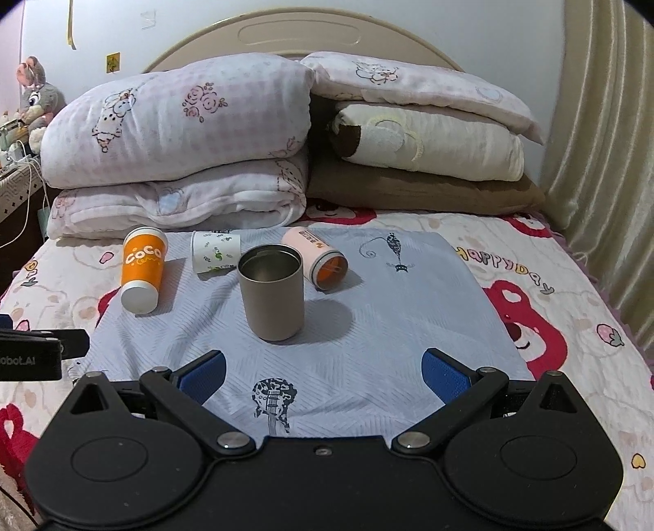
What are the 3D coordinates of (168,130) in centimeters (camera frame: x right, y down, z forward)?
(-28.2, -28.0, 45.5)

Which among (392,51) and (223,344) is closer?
(223,344)

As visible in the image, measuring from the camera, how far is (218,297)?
0.432 m

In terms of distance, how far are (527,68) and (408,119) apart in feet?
2.819

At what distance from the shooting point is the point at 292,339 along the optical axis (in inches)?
15.33

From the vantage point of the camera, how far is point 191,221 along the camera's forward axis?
1.866ft

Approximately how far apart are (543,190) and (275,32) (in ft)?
4.028

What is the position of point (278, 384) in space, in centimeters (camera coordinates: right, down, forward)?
(-5.0, 11.6, 33.6)

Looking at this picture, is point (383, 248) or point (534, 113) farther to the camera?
point (534, 113)

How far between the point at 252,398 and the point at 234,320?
0.423ft

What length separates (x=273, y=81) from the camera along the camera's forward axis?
448 millimetres

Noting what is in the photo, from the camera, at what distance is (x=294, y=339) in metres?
0.390

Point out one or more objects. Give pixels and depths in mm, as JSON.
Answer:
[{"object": "small white floral paper cup", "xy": [215, 251], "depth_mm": 458}, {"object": "pink cup", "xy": [317, 257], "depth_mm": 432}, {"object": "pale blue cloth", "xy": [368, 322], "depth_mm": 415}, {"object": "grey metal cup", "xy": [272, 292], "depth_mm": 328}]

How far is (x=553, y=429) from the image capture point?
5.0 cm

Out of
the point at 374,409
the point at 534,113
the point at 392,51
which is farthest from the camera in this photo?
the point at 534,113

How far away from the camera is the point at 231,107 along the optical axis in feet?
1.476

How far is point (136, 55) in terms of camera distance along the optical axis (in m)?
0.782

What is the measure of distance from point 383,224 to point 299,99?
1.063 ft
